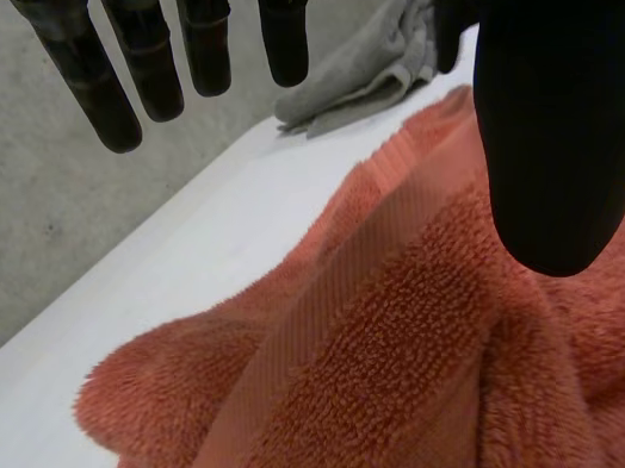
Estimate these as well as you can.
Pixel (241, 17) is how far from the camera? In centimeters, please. It's about 91.5 cm away.
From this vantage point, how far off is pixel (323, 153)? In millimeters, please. 498 mm or so.
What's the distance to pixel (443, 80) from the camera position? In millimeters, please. Around 489 mm.
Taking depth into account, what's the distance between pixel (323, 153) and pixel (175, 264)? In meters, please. I'd say 0.192 m.
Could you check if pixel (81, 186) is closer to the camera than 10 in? No.
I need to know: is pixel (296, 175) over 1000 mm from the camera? No.
